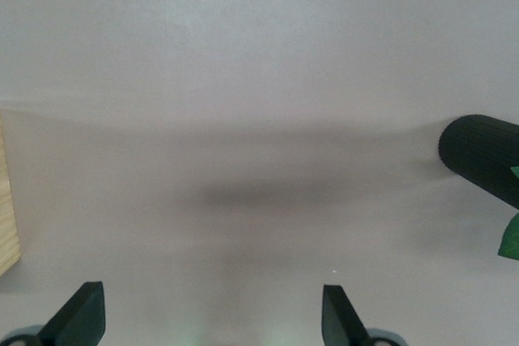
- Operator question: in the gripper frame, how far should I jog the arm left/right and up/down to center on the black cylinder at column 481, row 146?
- Go 31.3 centimetres to the right and 3.8 centimetres up.
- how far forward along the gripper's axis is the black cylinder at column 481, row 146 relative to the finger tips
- About 29.9 centimetres.
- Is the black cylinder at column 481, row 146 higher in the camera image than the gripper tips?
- Yes.
